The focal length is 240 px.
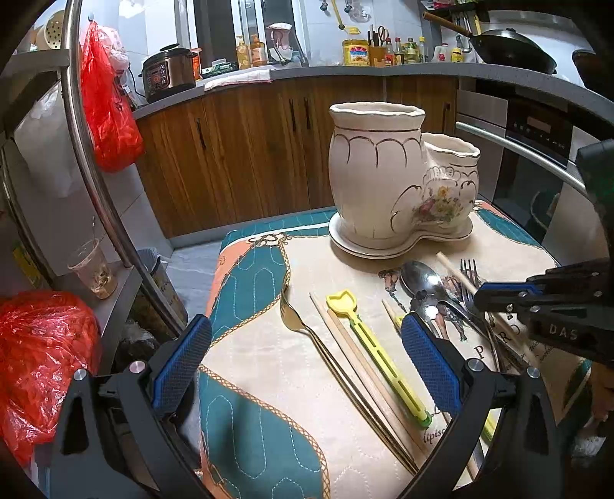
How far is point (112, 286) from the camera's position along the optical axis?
30.6 cm

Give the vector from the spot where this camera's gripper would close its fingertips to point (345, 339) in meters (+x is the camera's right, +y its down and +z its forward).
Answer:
(0.033, 0.034, 0.045)

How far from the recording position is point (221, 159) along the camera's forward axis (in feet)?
3.12

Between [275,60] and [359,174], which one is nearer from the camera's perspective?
[359,174]

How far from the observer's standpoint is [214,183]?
3.316 feet

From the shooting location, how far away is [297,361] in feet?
0.54

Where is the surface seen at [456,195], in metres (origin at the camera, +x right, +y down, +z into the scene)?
(0.150, -0.056, 0.194)

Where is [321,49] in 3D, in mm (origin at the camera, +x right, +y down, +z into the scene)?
(105, -1245, 1050)

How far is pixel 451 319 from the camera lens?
0.17 metres

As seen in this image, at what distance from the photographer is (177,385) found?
6.9 centimetres

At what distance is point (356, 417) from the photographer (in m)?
0.13

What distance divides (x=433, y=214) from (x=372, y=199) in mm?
81

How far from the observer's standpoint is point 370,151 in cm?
16.5

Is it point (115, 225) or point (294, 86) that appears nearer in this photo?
point (115, 225)

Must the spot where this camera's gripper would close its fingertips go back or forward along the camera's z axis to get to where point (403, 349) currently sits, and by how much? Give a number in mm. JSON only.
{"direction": "forward", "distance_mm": 31}

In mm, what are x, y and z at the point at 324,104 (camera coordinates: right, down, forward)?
(88, -636, 872)

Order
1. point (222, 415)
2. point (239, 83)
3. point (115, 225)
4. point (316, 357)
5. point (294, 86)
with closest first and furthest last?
point (222, 415)
point (316, 357)
point (115, 225)
point (239, 83)
point (294, 86)

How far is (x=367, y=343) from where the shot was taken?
16.7cm

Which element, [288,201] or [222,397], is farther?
[288,201]

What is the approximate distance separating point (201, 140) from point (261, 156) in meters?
0.28

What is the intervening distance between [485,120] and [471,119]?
2.10 inches

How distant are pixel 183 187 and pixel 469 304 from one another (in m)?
1.15

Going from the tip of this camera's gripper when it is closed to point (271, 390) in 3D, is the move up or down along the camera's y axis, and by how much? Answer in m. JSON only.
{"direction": "down", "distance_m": 0.063}

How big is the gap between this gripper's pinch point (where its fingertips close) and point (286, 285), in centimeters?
9.8

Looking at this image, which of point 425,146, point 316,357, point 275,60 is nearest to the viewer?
point 316,357

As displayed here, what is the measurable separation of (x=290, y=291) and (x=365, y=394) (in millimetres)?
118

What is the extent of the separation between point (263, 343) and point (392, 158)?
0.18m
